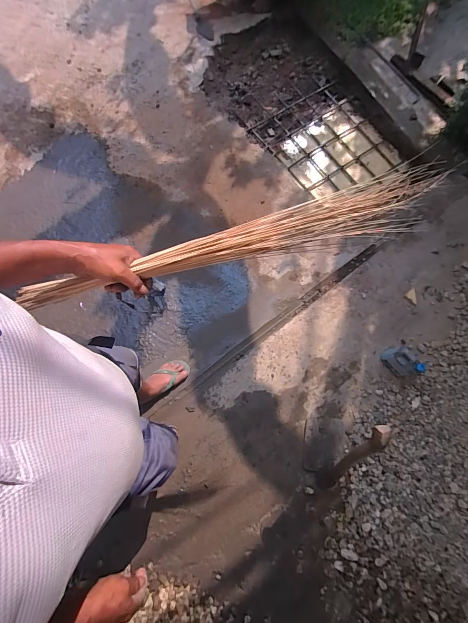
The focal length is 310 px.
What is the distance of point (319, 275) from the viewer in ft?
4.978

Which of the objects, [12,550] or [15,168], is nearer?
[12,550]

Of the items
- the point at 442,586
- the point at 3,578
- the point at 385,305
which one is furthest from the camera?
the point at 385,305

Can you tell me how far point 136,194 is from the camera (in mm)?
1587

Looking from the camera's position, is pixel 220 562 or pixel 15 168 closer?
pixel 220 562

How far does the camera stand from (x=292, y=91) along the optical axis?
6.155ft

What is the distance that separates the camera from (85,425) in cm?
31.6

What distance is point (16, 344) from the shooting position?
0.869 ft

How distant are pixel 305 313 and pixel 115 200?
112.7 centimetres

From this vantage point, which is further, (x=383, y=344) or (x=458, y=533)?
(x=383, y=344)

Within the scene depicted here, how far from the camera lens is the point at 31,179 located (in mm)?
1674

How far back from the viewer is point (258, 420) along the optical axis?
1.324 metres

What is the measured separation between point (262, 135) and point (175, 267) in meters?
1.618

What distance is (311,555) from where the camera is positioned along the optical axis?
1.205 meters

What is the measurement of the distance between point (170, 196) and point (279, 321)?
34.01 inches

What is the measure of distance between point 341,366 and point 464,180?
1225 millimetres

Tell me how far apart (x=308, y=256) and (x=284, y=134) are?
2.684 ft

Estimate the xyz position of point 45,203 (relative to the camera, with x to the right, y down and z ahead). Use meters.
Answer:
(-1.005, -0.575, 1.634)

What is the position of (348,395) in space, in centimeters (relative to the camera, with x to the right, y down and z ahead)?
(50.9, 37.3, 135.8)

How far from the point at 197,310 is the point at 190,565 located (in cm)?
102.5

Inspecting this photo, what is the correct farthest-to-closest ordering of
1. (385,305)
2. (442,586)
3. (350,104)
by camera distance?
(350,104) > (385,305) > (442,586)

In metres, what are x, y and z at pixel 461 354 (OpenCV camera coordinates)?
(1.028, 0.196, 1.383)

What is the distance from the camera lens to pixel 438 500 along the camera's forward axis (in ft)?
3.649
